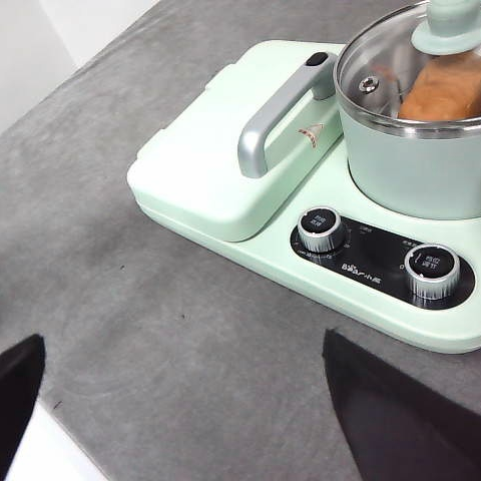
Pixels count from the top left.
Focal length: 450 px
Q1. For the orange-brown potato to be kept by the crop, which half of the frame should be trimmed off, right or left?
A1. left

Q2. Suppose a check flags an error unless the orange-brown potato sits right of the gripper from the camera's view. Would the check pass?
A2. yes

